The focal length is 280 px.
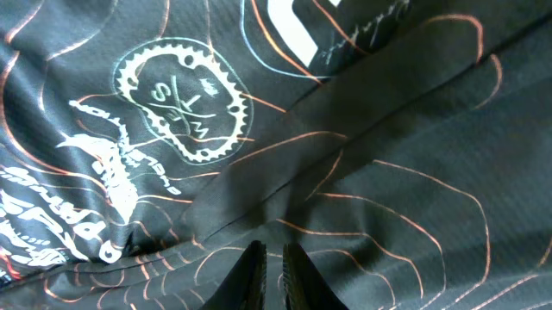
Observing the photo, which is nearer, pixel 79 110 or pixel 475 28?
pixel 475 28

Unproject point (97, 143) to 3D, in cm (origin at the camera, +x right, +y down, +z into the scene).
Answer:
(-7.4, -0.4, 11.7)

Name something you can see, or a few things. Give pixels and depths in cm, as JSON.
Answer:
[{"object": "white chainring logo", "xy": [184, 98], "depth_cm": 9.5}]

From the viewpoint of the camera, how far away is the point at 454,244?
3.95 inches

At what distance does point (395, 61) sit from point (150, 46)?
0.073 metres

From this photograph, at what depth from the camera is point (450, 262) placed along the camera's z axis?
0.104m

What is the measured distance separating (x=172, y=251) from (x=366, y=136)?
0.356 feet

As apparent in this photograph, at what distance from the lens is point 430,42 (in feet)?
0.238

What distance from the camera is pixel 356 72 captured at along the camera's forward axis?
8.1cm

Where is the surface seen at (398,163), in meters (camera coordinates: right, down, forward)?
(0.042, 0.003, 0.093)

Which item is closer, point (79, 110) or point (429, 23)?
point (429, 23)

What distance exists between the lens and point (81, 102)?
105mm

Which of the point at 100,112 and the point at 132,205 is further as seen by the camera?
the point at 132,205

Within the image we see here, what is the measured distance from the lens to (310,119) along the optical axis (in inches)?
3.56

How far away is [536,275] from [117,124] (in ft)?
0.528

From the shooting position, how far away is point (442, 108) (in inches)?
3.15

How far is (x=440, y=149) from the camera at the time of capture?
0.288 feet
